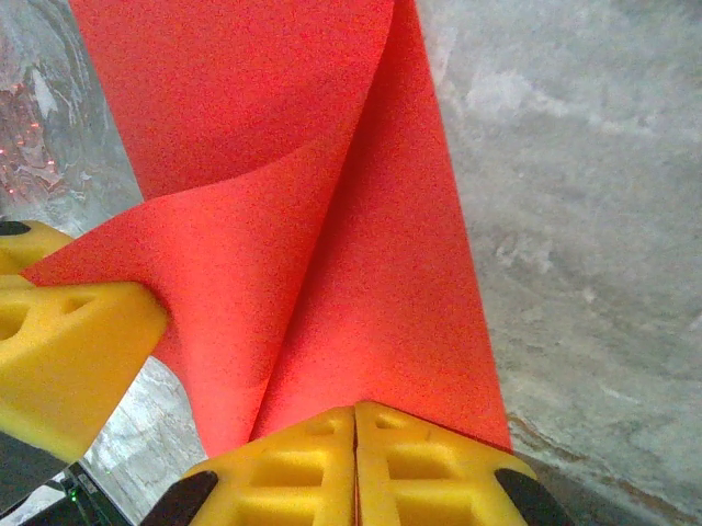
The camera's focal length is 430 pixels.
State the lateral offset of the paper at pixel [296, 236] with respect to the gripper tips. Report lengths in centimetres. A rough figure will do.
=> Left 1 cm
